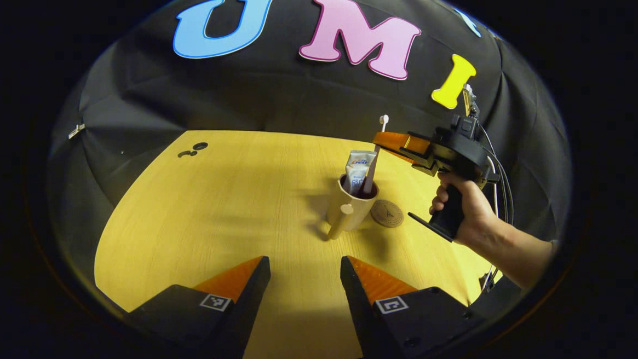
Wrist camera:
farther item, point (320, 61) vs point (293, 305) = point (320, 61)
point (382, 243) range from camera (centimetres) = 30.6
range to point (274, 190) (centimetres) = 37.3
point (226, 215) z-depth (centimetres) = 29.0
nearest to cam (point (291, 291)|point (212, 168)) = point (291, 291)
